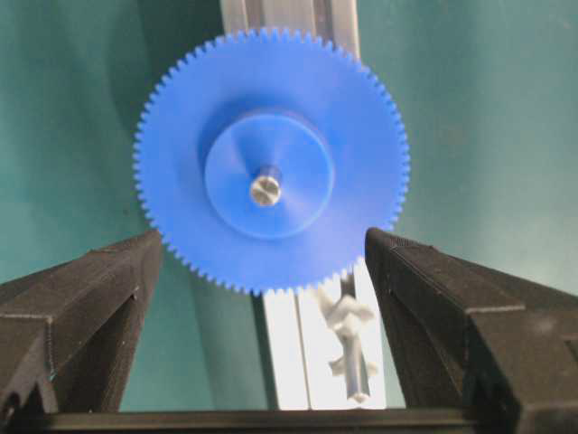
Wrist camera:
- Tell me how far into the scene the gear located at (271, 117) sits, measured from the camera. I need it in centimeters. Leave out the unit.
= 24
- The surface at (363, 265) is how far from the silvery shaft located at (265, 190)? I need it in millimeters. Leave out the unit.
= 89
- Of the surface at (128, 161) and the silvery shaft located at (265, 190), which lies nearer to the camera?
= silvery shaft located at (265, 190)
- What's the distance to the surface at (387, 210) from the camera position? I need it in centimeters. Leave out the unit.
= 26
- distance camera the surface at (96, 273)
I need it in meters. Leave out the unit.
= 0.12
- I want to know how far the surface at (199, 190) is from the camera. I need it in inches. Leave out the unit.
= 10
